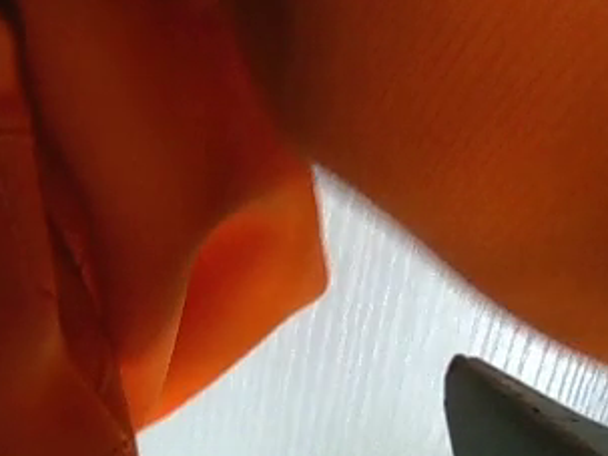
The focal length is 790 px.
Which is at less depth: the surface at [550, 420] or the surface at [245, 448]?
The surface at [550, 420]
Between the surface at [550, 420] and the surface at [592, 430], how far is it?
8 millimeters
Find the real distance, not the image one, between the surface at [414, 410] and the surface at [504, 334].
40 millimeters
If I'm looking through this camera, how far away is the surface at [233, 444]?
274 millimeters
